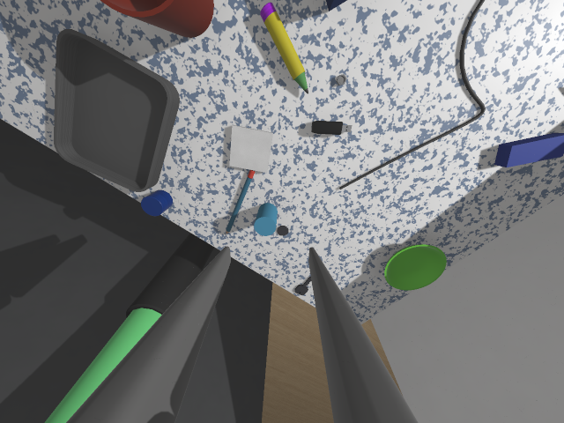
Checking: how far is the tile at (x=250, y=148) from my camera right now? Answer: 25.4 cm
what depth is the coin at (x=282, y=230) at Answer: 31.4 cm
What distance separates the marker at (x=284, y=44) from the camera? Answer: 20.2 cm
